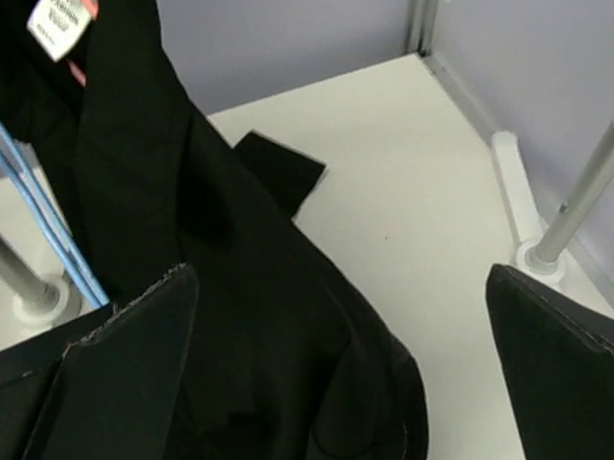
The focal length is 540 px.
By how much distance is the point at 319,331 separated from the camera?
0.200 meters

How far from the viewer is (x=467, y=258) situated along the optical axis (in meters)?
0.611

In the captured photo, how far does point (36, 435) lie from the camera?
76 millimetres

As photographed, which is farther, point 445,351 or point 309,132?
point 309,132

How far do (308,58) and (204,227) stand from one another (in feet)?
2.019

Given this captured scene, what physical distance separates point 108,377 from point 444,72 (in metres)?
0.763

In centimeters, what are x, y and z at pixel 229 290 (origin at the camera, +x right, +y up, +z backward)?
(-3.1, -2.4, -22.4)

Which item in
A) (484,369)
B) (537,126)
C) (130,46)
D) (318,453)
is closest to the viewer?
(130,46)

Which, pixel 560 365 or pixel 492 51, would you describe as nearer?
pixel 560 365

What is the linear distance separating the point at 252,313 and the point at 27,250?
19.80 inches

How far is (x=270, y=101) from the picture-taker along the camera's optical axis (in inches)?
29.41

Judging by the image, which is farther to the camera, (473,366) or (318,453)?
(473,366)

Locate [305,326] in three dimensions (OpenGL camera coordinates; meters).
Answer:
(0.000, -0.035, -0.203)

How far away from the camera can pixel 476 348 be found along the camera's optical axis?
0.557m

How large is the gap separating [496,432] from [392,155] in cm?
34.7

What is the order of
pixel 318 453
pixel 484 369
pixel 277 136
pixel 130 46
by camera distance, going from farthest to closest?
pixel 277 136 → pixel 484 369 → pixel 318 453 → pixel 130 46

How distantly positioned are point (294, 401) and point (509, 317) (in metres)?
0.144

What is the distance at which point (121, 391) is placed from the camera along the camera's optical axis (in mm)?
103

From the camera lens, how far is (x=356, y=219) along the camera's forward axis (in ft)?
2.110

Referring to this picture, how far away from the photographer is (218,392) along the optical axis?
0.375 meters

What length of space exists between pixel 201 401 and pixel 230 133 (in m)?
0.402

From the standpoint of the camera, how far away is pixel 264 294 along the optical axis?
0.210m

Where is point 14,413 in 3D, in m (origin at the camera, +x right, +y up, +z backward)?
(-0.036, -0.023, -0.071)
